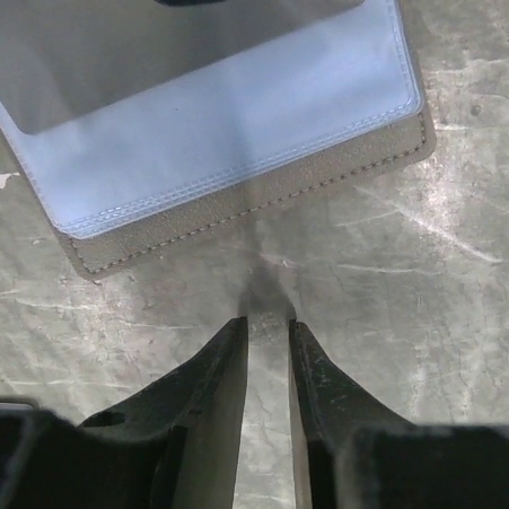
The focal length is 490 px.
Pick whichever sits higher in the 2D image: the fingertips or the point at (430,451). the fingertips
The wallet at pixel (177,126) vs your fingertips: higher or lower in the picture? higher
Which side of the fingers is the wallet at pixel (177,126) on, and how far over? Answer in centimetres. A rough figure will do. 2 to the left
